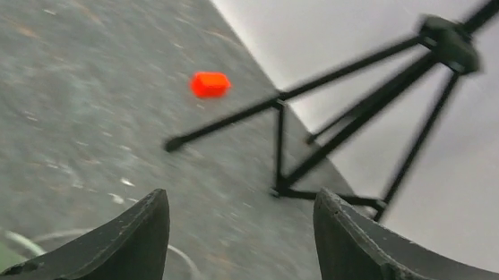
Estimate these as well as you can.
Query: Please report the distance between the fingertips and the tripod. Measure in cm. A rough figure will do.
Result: 27 cm, roughly.
